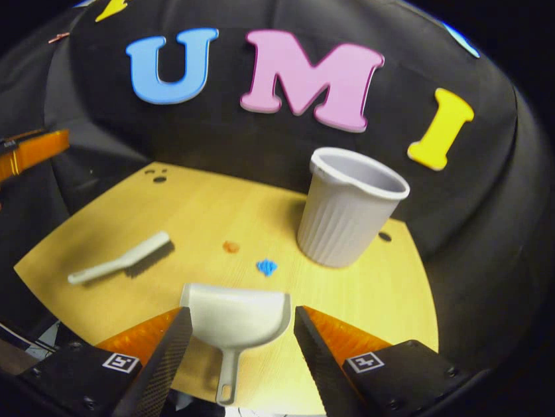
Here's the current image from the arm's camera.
**Question:** Is the whole desk at 189,207 in excess of 47 centimeters from the lens?
**Answer:** Yes.

**Question:** Is the white small broom at 124,261 in excess of 21 centimeters from the lens?
**Answer:** Yes.

**Question:** Is the white ribbed plastic bin at 349,207 in excess of 60 centimeters from the lens?
**Answer:** No.

**Question:** Is the surface at 127,283 in excess of 60 centimeters from the lens?
**Answer:** No.

**Question:** Is the surface at 233,267 in excess of 21 centimeters from the lens?
**Answer:** Yes.

**Question:** Is the surface at 316,229 in excess of 26 centimeters from the lens?
**Answer:** Yes.

**Question:** 50 centimeters: is the surface at 272,360 farther than that from the camera?
**Answer:** No.

**Question:** At what distance from the camera does the surface at 258,169 appear? Measure in centimeters. Roughly is fine. Tell me briefly.
**Answer:** Somewhere near 73 centimeters.

